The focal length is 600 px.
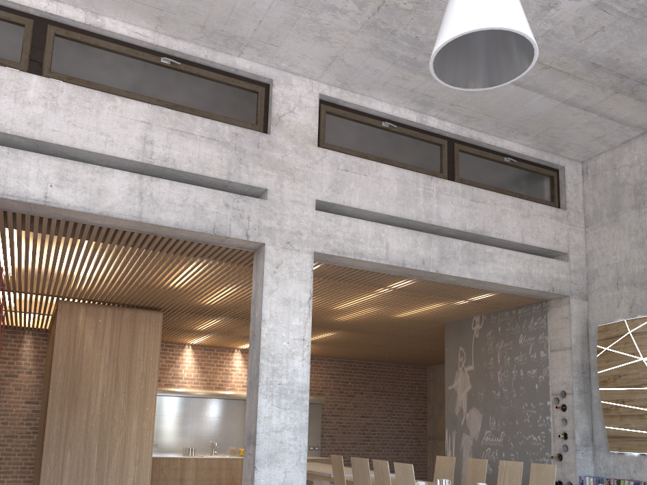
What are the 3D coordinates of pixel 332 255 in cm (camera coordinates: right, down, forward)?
(9, 13, 622)

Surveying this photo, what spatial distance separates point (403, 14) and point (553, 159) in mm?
3456

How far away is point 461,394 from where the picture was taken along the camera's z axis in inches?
357

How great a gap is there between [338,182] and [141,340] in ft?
14.2

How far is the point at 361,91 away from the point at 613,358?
4202mm

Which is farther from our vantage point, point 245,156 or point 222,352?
point 222,352

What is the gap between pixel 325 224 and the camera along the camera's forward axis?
6.27 meters

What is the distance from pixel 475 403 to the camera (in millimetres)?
8747

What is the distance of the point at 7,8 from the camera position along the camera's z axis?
18.1 feet

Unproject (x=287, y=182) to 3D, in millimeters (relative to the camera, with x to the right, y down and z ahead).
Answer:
(-362, -591, 6195)

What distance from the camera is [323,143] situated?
6.61 m

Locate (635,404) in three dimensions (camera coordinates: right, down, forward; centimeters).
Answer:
(351, 181, 658)

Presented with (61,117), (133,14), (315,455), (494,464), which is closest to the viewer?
(61,117)

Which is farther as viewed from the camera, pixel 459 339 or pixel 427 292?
pixel 459 339

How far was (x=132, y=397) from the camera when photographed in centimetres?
860

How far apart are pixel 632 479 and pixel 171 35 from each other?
687cm

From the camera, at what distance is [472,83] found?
9.35 ft

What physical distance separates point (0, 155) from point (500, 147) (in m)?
5.54

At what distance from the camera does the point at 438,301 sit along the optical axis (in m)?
8.17

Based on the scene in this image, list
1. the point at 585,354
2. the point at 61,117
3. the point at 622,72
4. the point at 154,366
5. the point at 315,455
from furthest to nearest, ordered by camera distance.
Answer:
1. the point at 315,455
2. the point at 154,366
3. the point at 585,354
4. the point at 622,72
5. the point at 61,117

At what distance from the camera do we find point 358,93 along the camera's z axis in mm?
6878

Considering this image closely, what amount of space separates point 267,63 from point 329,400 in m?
9.74

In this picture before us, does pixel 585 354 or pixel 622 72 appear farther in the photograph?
pixel 585 354
